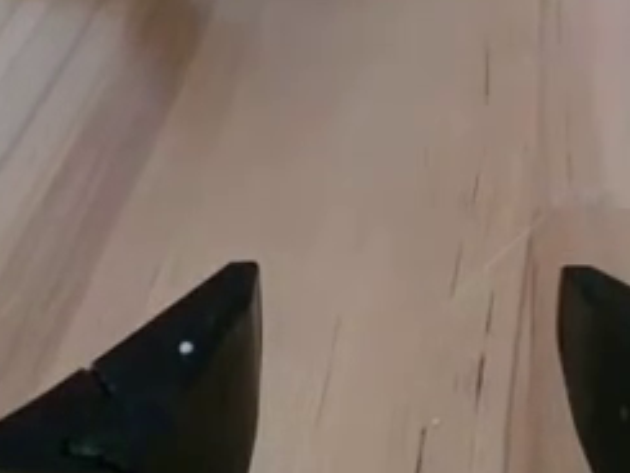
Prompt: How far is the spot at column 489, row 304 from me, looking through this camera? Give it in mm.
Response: It's about 187 millimeters away.

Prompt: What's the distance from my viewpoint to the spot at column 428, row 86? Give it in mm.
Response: Maybe 239 millimeters.

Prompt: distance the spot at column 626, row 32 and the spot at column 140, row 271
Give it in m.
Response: Looks like 0.152 meters.

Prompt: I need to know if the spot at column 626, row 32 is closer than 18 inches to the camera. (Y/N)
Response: Y.

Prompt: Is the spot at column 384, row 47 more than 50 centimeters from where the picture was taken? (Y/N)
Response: N.

